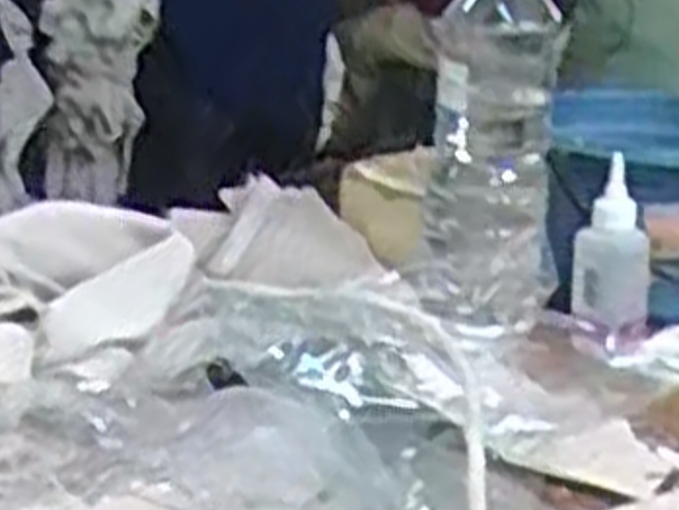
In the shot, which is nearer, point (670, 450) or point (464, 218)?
point (670, 450)

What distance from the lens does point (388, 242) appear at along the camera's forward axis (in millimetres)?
1125

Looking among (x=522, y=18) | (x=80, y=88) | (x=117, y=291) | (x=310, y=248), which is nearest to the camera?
(x=117, y=291)

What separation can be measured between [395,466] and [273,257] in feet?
0.86

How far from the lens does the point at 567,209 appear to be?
0.97m

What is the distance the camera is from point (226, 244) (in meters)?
1.02

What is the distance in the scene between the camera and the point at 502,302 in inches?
37.48

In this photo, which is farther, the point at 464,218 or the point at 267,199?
the point at 267,199

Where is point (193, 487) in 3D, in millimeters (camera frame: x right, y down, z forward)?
(-72, 114, 740)

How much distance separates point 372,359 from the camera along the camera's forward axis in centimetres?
89.0

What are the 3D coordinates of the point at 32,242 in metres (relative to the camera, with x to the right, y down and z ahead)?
(-0.174, -0.007, 0.850)

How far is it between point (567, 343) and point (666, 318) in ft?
0.39

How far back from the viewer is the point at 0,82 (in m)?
2.43

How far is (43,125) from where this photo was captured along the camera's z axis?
2766 millimetres

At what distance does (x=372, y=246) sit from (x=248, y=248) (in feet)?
0.45

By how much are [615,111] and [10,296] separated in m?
0.49

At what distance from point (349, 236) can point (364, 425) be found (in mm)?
301

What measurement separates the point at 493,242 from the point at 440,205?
0.137 feet

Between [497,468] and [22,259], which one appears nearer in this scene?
[497,468]

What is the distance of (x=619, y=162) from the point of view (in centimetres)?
95.9

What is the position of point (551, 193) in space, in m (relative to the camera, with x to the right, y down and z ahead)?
(0.134, -0.039, 0.968)

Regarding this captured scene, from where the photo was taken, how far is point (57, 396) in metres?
0.75

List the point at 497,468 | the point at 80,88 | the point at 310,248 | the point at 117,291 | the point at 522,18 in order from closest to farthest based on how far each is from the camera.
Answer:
1. the point at 497,468
2. the point at 117,291
3. the point at 522,18
4. the point at 310,248
5. the point at 80,88
